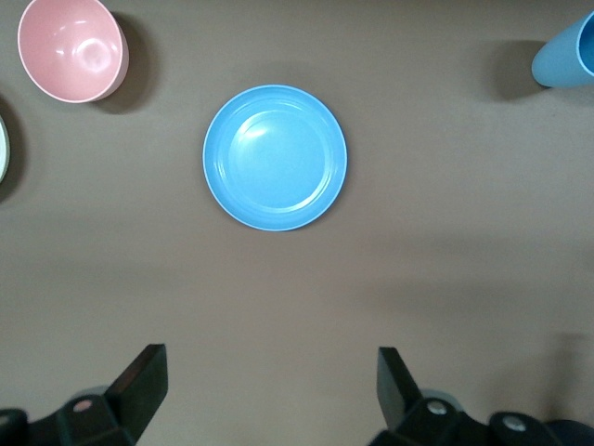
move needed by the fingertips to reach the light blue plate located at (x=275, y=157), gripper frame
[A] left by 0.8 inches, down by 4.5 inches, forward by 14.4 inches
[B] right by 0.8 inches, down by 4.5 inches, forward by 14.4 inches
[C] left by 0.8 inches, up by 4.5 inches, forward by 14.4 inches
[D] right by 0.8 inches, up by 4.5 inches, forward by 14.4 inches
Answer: C
